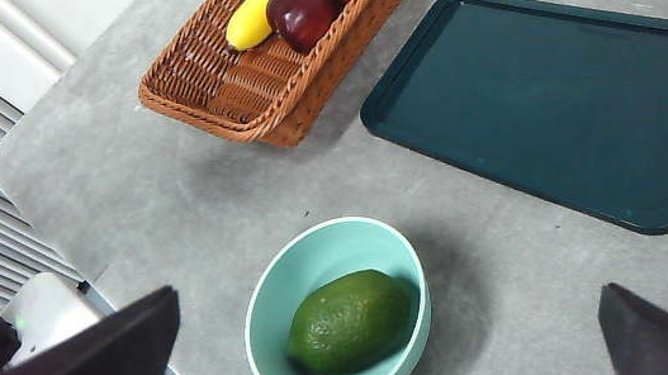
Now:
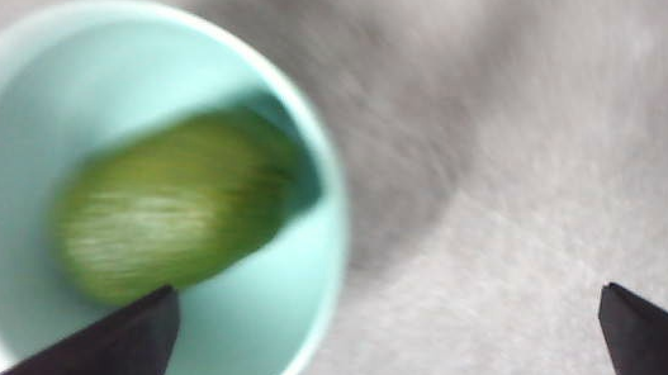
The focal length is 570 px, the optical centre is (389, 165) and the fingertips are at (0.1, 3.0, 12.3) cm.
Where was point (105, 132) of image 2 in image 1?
[324, 282]
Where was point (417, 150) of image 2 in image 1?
[472, 310]
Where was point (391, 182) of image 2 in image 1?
[457, 328]
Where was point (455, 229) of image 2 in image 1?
[492, 355]
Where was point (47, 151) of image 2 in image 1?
[298, 295]
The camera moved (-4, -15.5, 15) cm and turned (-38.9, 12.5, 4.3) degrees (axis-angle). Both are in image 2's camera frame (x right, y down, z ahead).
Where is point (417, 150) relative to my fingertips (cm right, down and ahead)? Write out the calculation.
Same point in image 1: (472, 310)
Lens distortion: small
Corrected for the turn = (472, 310) rotated by (38.9, -12.5, -4.3) degrees = (339, -99)
Disparity in y = -99 − 150 = -249 px
Pixels from centre = -99 − 165 = -264 px
Depth = (focal length × move down − pixels from centre × move ahead) ÷ disparity = (570 × (-15.5) − (-264) × 15) ÷ (-249) = (-8835 − (-3960)) ÷ (-249) = -4875 ÷ (-249) = 19.6 cm
Right of the camera = (x − centre x) × depth ÷ focal length = (417 − 389) × 19.6 ÷ 570 = 1.0 cm
Down from the camera = (y − centre y) × depth ÷ focal length = (150 − 165) × 19.6 ÷ 570 = -0.5 cm
Offset = (right, down, depth) − fingertips = (1.0, -0.5, 19.6) − (0.1, 3.0, 12.3) = (0.9, -3.5, 7.3) cm
Between the fingers? no
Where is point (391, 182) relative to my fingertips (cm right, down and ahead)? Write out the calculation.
Same point in image 1: (457, 328)
Lens distortion: small
Corrected for the turn = (457, 328) rotated by (38.9, -12.5, -4.3) degrees = (324, -78)
Disparity in y = -78 − 182 = -260 px
Pixels from centre = -78 − 165 = -243 px
Depth = (focal length × move down − pixels from centre × move ahead) ÷ disparity = (570 × (-15.5) − (-243) × 15) ÷ (-260) = (-8835 − (-3645)) ÷ (-260) = -5190 ÷ (-260) = 20.0 cm
Right of the camera = (x − centre x) × depth ÷ focal length = (391 − 389) × 20.0 ÷ 570 = 0.1 cm
Down from the camera = (y − centre y) × depth ÷ focal length = (182 − 165) × 20.0 ÷ 570 = 0.6 cm
Offset = (right, down, depth) − fingertips = (0.1, 0.6, 20.0) − (0.1, 3.0, 12.3) = (0.0, -2.4, 7.7) cm
Between the fingers? no
